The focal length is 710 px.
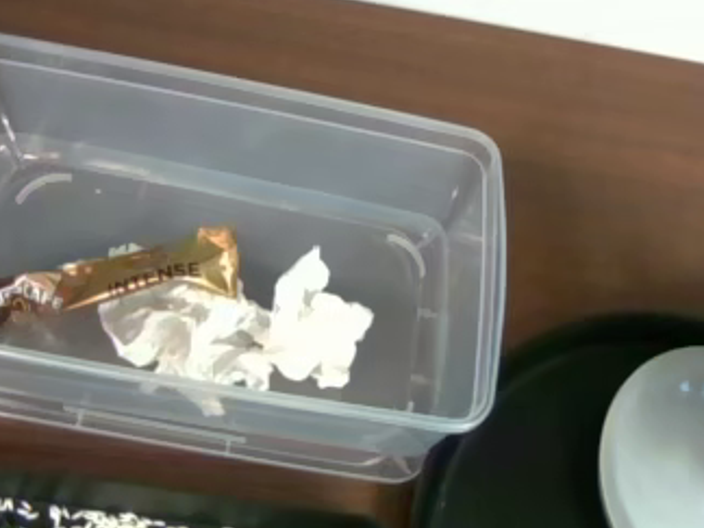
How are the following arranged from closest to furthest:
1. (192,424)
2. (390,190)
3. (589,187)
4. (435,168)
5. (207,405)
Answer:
(207,405), (192,424), (435,168), (390,190), (589,187)

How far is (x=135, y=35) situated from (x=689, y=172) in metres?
0.46

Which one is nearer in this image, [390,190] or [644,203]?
[390,190]

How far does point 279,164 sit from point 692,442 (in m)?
0.33

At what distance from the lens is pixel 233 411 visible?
1.199ft

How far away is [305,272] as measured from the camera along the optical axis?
409mm

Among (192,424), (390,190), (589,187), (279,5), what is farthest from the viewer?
(279,5)

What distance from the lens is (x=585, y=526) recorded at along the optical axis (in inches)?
16.24

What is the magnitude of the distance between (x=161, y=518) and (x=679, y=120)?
1.700 ft

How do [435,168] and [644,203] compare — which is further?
[644,203]

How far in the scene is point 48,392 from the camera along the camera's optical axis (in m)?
0.38

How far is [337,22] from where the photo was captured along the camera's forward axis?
0.60 meters

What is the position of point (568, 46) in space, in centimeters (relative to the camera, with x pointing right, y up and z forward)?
(19.3, 19.3, 63.0)

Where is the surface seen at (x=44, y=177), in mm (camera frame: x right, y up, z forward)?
(-205, 58, 482)

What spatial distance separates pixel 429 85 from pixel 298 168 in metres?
0.17

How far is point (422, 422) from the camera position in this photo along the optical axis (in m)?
0.33

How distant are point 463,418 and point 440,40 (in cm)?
38.4

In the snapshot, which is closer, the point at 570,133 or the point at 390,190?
the point at 390,190

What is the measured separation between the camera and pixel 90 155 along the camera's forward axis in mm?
487

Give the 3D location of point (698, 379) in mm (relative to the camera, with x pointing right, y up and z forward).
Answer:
(234, -78, 463)

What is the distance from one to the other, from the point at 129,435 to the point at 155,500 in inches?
1.66

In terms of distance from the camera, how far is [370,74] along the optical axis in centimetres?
57.9

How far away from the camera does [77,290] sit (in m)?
0.41
